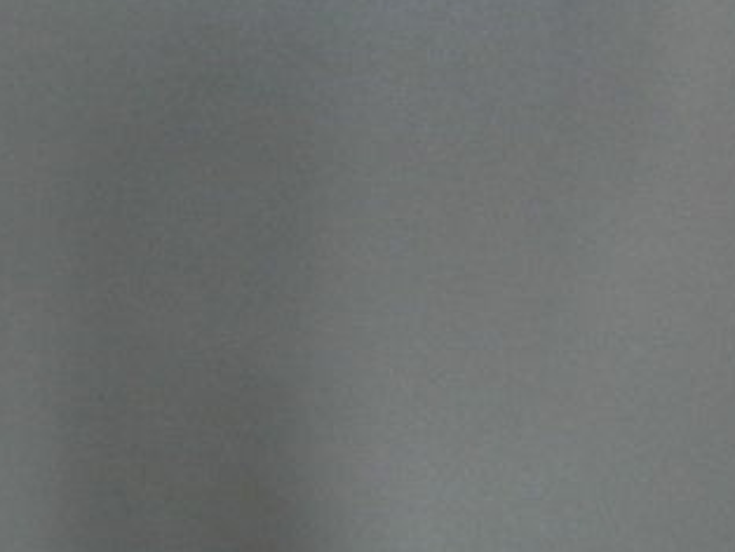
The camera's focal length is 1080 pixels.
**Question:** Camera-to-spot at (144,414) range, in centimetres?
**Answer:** about 40.5 centimetres

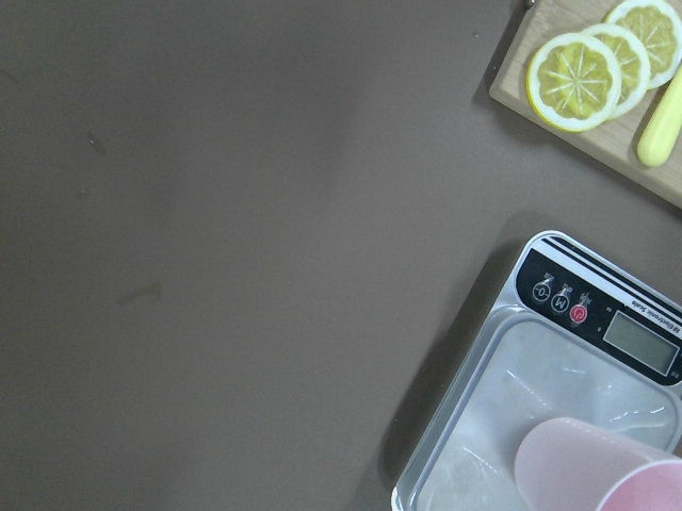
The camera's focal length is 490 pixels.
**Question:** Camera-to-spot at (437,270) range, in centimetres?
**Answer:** about 31.8 centimetres

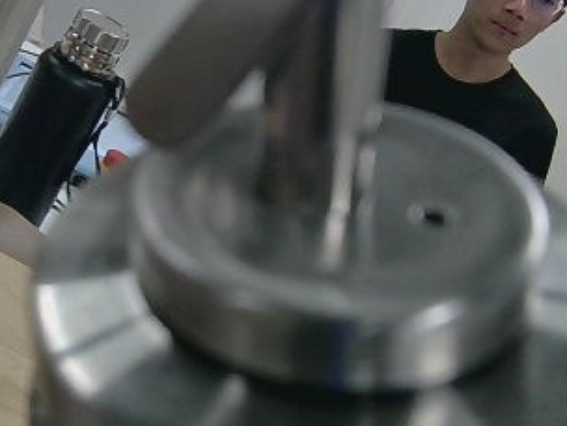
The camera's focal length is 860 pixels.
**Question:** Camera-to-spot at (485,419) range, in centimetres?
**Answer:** about 13.0 centimetres

